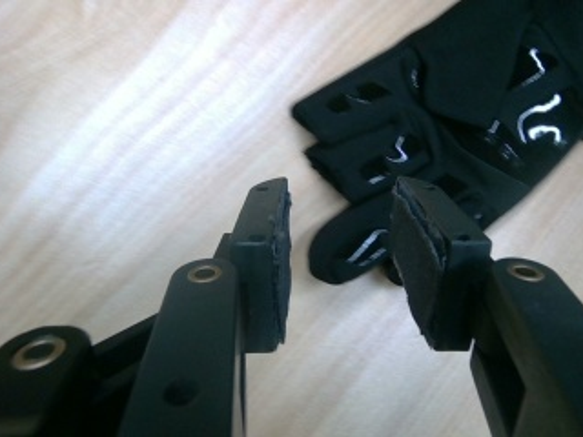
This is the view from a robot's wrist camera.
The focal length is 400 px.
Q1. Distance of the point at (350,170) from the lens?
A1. 16.1 centimetres

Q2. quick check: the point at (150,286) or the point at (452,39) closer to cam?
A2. The point at (150,286)

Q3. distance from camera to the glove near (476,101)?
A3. 17.9 centimetres

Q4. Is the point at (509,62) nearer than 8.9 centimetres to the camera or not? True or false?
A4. False

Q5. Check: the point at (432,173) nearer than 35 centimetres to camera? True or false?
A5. True

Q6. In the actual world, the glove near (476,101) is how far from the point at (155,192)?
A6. 14.8 centimetres

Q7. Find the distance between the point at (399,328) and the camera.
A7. 16.0 centimetres

